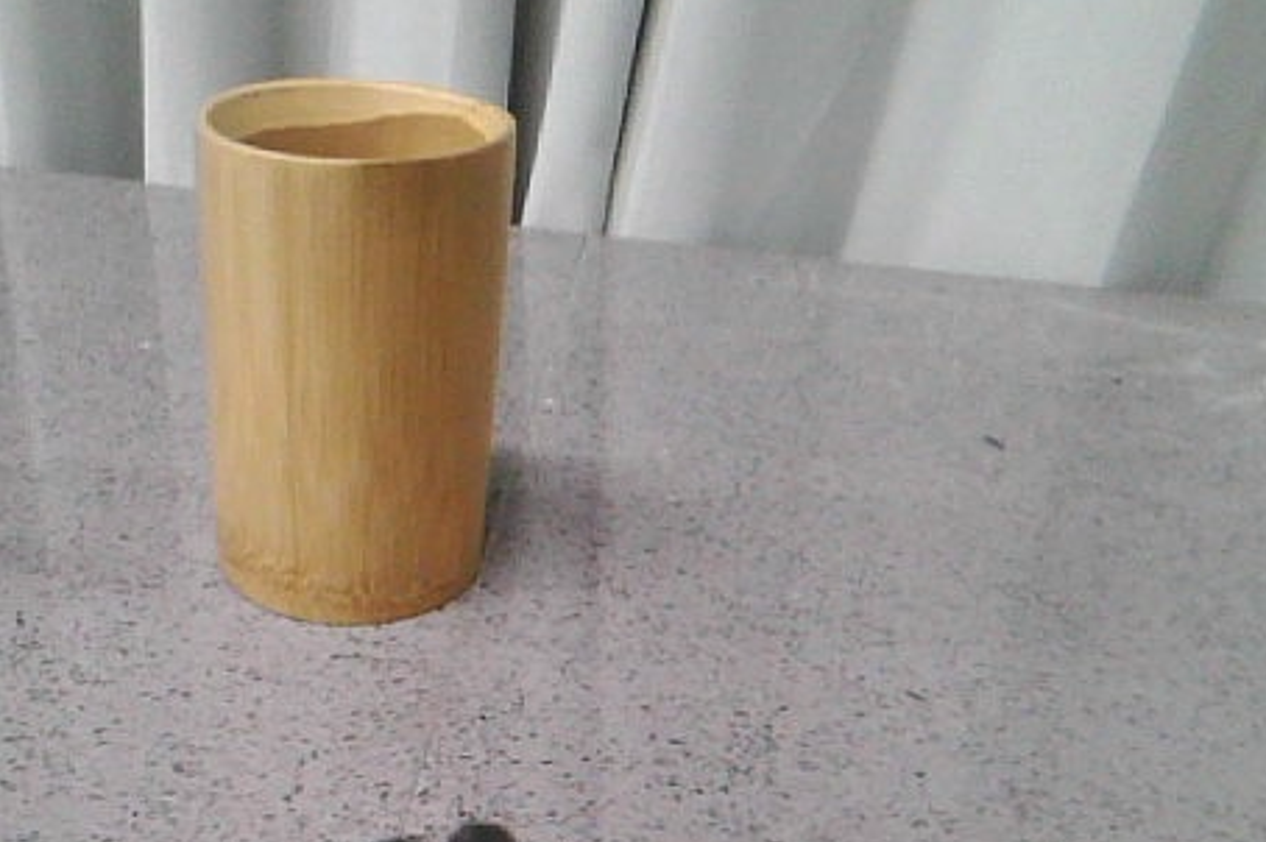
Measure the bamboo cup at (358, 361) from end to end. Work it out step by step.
Actual span ≈ 14.6 cm
Edges: (358, 82), (358, 623)
Apparent span = 623 − 82 = 541 px
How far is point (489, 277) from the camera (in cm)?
34.7
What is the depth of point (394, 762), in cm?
33.1
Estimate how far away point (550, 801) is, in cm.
32.3
